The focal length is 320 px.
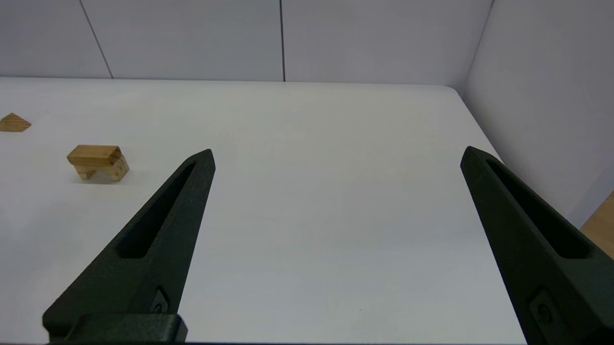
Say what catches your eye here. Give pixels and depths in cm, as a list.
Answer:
- slab [93, 154]: 40.5 cm
- small triangular block [13, 124]: 54.0 cm
- arch [113, 172]: 41.9 cm

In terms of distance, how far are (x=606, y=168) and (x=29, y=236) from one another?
1.995 ft

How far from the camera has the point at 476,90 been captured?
0.606 metres

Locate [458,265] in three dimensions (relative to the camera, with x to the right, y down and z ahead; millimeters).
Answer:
(155, 96, 328)

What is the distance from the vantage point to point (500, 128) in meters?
0.513

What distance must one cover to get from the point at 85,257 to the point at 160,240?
33.1 cm

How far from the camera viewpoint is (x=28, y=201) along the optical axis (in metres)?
0.403

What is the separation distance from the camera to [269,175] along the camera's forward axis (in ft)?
1.447

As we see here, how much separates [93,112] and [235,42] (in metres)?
0.293

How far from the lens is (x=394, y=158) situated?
1.548 feet

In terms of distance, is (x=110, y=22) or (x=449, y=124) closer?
(x=449, y=124)

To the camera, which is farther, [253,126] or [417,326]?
[253,126]

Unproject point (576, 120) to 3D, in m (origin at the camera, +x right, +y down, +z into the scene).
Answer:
(0.300, -0.058, 0.354)

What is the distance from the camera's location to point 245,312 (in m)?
0.289

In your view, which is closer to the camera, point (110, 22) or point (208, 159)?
point (208, 159)

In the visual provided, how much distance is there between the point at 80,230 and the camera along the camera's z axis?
1.198 ft

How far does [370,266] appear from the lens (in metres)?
0.328

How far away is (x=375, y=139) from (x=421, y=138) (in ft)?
0.242
